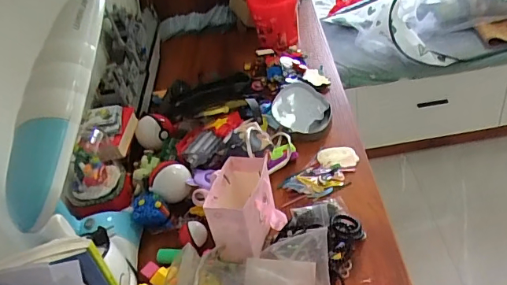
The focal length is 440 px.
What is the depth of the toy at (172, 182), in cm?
79.3
